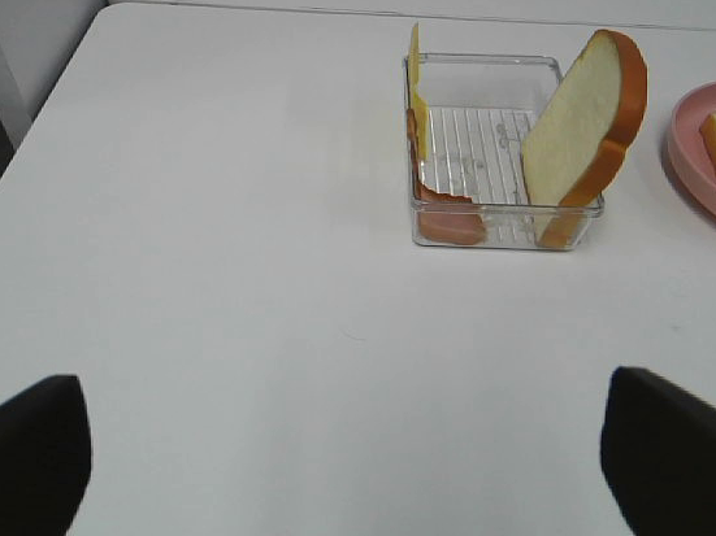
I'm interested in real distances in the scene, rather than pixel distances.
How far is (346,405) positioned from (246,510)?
0.269ft

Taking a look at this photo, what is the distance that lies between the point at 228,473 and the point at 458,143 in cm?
33.6

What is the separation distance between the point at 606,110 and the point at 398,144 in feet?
0.606

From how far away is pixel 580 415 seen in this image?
1.293 feet

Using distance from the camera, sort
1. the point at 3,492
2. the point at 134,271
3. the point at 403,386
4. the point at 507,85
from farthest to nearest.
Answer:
the point at 507,85 → the point at 134,271 → the point at 403,386 → the point at 3,492

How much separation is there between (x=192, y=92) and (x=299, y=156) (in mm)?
131

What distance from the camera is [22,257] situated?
45.1cm

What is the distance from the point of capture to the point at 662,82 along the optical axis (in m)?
0.626

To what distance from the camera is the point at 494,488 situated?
0.362 m

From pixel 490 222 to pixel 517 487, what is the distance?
179 millimetres

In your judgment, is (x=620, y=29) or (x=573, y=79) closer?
(x=573, y=79)

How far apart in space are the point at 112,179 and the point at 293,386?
236 mm

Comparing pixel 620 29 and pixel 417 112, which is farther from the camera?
pixel 620 29

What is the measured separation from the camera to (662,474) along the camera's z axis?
4.14 inches

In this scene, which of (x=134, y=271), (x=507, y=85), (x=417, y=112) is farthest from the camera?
(x=507, y=85)

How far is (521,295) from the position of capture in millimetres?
451

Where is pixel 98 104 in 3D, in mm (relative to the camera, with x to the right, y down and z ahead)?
(-231, -146, 565)

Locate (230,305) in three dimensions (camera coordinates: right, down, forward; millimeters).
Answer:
(-86, 25, 433)

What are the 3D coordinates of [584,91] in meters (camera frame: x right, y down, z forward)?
(0.157, -0.123, 0.448)

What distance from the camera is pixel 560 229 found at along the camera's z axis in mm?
456

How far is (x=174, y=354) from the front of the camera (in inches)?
16.00

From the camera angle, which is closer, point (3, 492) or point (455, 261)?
point (3, 492)

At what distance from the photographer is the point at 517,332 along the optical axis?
1.415 feet
